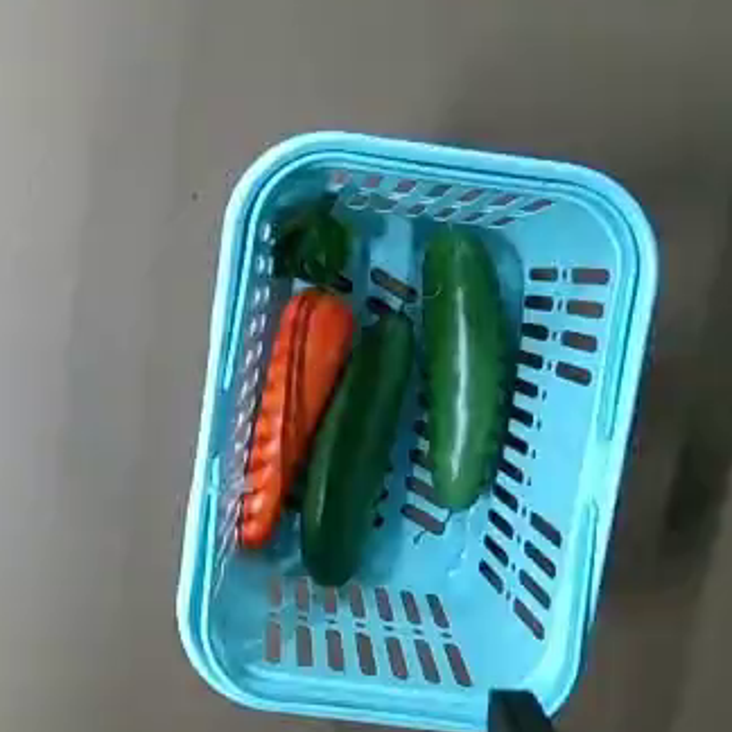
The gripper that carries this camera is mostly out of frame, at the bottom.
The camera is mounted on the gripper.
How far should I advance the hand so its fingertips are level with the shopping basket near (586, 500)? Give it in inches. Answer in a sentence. Projected onto the approach axis, the distance from the fingertips to the shopping basket near (586, 500) comes to 10.6 inches.
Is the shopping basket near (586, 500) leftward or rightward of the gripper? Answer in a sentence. With the gripper as reference, the shopping basket near (586, 500) sits to the right.
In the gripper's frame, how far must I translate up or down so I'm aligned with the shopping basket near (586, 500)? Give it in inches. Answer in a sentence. The up/down offset of the shopping basket near (586, 500) from the tool axis, in the tool frame, is 1.2 inches down.
